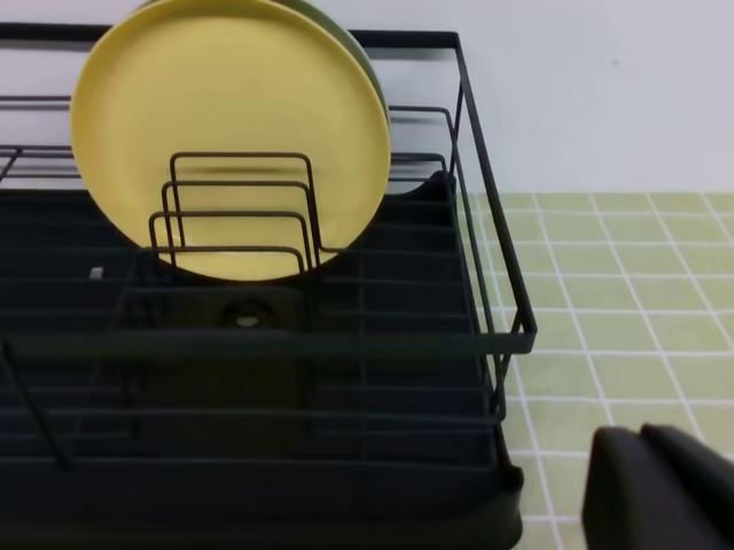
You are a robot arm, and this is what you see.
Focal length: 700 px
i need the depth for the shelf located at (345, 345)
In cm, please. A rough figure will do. 26
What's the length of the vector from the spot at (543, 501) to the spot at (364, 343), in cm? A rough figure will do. 15
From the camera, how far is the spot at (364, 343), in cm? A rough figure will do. 26
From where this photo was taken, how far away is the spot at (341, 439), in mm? 365
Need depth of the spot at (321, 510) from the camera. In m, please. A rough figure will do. 0.33
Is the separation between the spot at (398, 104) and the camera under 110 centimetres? yes
